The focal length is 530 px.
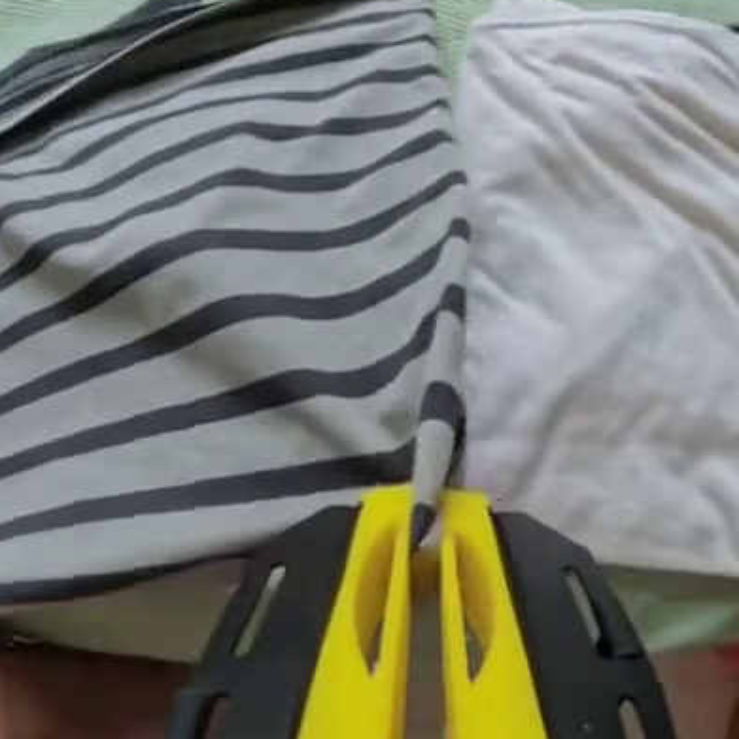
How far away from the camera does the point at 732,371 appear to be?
0.24m

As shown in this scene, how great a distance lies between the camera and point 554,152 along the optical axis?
0.26 meters

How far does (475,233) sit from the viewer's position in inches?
10.45

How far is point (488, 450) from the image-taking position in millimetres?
238

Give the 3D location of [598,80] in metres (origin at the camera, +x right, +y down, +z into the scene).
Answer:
(0.115, -0.164, 0.257)

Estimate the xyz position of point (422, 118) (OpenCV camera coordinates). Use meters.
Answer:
(0.025, -0.138, 0.280)

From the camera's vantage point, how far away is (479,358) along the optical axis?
0.25 metres

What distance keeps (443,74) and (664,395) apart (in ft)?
0.72

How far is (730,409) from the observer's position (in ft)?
0.78

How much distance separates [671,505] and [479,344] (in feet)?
0.43

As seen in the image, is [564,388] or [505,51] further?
[505,51]

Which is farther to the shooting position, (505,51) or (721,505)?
(505,51)

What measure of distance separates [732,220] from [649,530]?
0.582ft

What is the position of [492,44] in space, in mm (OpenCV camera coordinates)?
(62, -191, 279)

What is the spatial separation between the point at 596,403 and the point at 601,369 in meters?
0.02

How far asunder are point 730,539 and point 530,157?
231mm

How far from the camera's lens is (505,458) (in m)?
0.24

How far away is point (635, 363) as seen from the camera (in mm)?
237

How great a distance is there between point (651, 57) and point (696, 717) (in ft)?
2.96

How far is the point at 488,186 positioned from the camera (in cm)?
26.5
